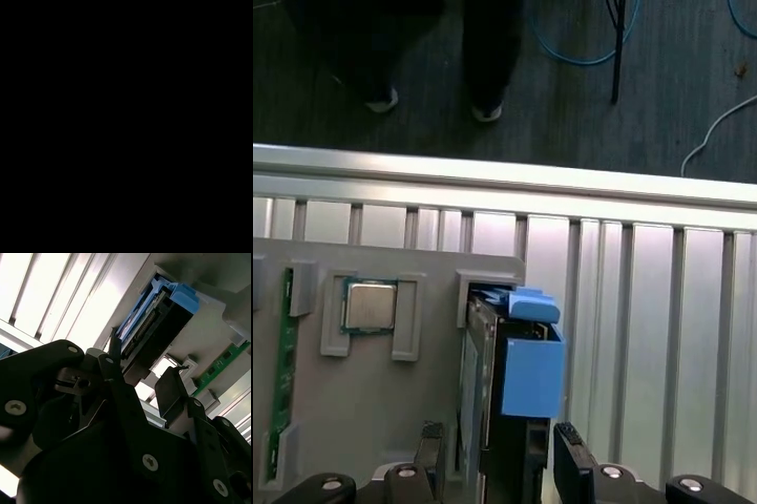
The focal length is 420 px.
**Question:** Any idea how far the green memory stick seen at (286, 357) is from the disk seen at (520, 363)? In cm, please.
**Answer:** 18.8cm

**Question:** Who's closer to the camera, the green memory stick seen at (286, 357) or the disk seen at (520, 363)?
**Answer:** the disk

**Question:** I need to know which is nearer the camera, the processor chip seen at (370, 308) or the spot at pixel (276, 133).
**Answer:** the processor chip seen at (370, 308)

